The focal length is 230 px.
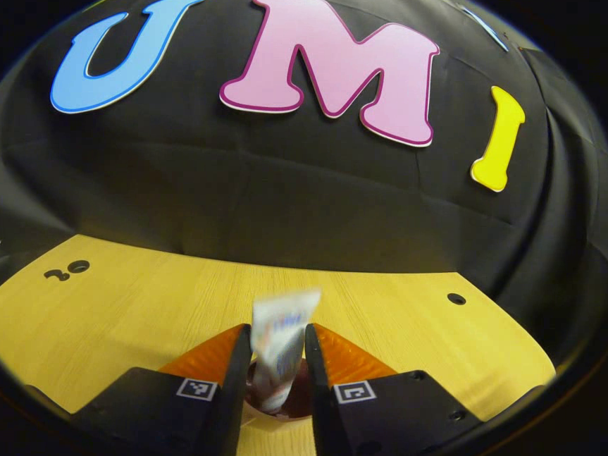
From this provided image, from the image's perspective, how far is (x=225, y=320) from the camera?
0.981 ft

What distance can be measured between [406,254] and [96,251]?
0.716 meters

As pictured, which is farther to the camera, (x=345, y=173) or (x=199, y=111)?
(x=345, y=173)

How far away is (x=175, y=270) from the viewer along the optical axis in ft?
1.248

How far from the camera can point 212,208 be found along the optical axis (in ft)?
1.200

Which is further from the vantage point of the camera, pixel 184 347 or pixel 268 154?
pixel 268 154

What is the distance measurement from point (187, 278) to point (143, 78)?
408 mm

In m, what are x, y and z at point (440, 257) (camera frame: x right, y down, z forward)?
(0.363, 0.088, 0.513)

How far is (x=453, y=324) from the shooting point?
34.8 cm

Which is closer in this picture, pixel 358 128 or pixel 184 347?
pixel 184 347

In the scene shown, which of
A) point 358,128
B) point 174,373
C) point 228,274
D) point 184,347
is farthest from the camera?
point 228,274

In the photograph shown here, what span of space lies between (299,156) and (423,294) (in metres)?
0.430

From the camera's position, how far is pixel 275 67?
0.803ft

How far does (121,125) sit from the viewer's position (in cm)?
24.2

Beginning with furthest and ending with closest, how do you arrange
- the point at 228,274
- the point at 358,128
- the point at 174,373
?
the point at 228,274 → the point at 358,128 → the point at 174,373

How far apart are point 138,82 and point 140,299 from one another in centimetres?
40.1

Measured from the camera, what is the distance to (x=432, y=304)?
415 millimetres

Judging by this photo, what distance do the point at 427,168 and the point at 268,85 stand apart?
0.319 m

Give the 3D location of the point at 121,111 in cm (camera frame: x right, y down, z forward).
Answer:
(-29.0, -21.8, 22.7)

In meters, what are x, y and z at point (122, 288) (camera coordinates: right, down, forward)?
(-0.310, 0.121, 0.283)

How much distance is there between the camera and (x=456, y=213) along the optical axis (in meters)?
0.434

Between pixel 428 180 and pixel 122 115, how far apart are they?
564 mm

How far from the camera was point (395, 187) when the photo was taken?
0.382m
